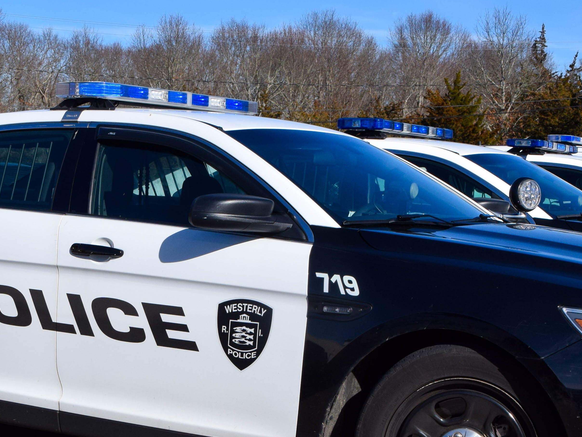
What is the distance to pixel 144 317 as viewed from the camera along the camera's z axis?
167 inches

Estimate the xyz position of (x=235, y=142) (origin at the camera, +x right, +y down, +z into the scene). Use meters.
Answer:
(-0.23, -0.31, 4.38)

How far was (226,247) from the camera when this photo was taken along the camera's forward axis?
4.10 meters

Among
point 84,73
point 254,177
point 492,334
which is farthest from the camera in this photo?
point 84,73

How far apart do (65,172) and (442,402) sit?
6.37 ft

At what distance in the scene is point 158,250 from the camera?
13.9 feet

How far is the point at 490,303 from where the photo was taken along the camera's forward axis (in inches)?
142

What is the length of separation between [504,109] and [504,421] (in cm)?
6402

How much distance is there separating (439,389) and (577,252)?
0.77 m

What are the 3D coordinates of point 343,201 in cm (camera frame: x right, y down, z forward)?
(21, -7, 428)

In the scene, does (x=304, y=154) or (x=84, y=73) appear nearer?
(x=304, y=154)

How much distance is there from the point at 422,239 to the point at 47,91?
66.4 meters

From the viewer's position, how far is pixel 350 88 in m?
79.8

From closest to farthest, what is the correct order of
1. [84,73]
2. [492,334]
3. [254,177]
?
1. [492,334]
2. [254,177]
3. [84,73]

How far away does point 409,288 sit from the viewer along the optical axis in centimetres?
374

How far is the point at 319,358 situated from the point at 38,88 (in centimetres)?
6834

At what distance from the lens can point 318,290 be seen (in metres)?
3.90

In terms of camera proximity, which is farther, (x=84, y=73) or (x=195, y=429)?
(x=84, y=73)

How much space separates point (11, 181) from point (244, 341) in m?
1.43

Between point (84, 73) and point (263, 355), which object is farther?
point (84, 73)

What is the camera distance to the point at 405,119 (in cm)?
6111

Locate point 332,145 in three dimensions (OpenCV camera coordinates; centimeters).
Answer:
(19, -33, 485)

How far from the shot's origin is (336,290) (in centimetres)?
386
